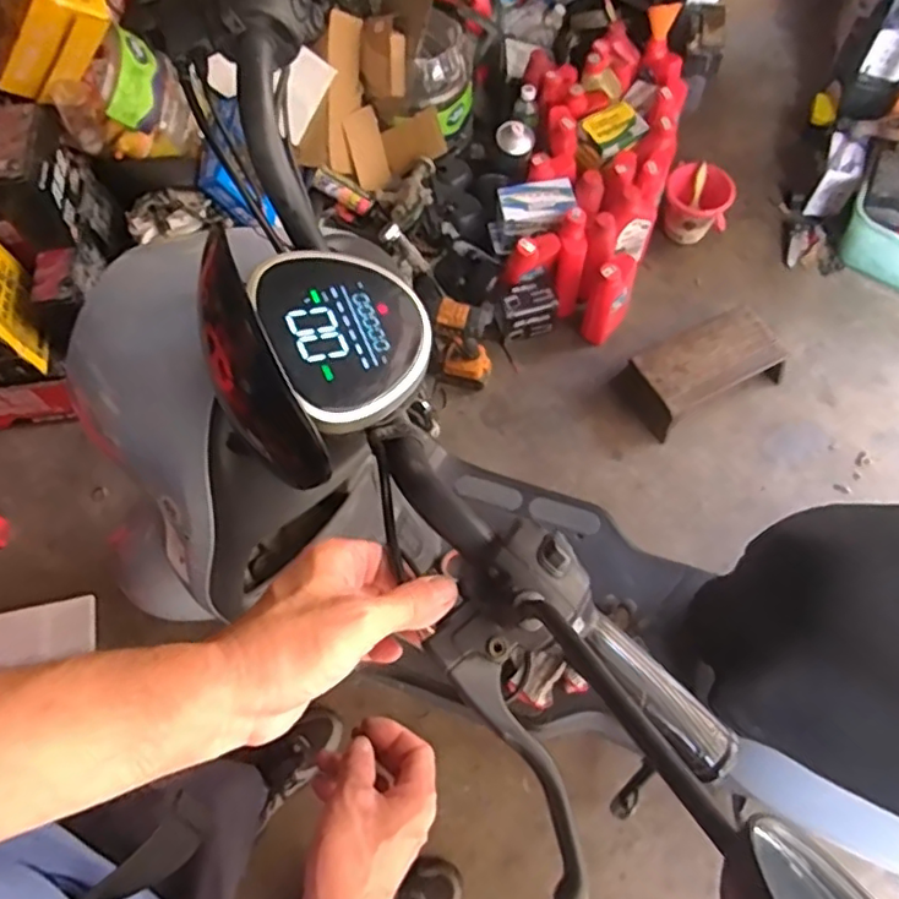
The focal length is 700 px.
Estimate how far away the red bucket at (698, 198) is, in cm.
168.7
